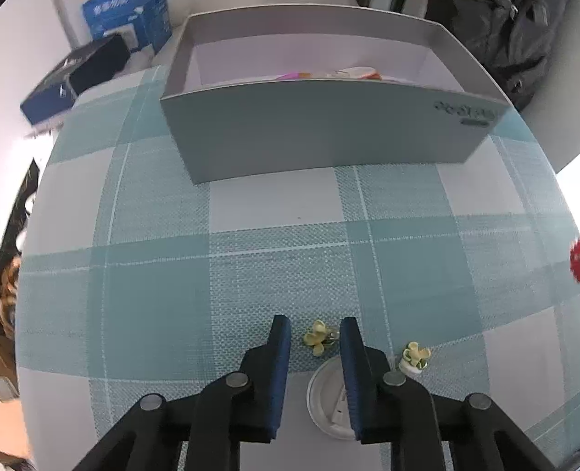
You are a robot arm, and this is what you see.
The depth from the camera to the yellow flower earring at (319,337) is 0.119 meters.
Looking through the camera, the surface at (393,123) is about 0.128 meters away.
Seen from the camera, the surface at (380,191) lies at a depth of 0.155 meters.
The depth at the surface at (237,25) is 0.147 meters.
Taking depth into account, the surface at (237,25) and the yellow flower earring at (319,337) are 0.192 meters apart.
